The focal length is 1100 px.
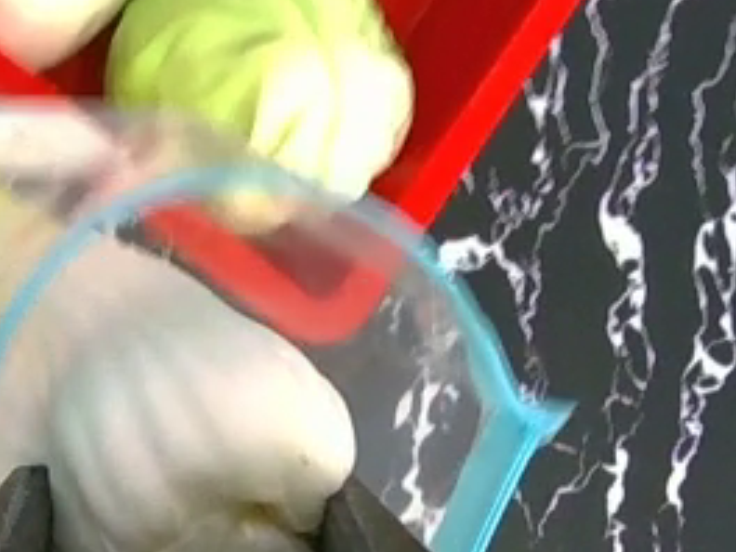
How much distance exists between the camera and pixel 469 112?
375 millimetres

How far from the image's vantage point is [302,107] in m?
0.329

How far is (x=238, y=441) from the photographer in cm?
13.1

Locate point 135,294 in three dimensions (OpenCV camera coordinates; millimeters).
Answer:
(-34, 3, 157)

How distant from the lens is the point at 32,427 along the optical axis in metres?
0.139

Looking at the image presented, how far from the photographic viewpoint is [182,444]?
13.1 cm

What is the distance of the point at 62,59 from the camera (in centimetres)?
35.8

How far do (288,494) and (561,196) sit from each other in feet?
1.225

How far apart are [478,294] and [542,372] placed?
0.047 m

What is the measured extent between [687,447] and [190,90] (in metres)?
0.309

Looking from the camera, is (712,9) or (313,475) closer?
(313,475)

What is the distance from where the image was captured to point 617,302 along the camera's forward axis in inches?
19.82

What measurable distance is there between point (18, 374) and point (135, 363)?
0.79 inches

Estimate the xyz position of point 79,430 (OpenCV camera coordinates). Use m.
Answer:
(-0.036, 0.019, 0.133)

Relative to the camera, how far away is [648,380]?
0.512m

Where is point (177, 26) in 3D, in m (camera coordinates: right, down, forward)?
(-0.058, -0.075, 0.332)

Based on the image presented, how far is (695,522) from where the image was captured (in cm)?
52.7

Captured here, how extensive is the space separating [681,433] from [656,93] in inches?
6.05
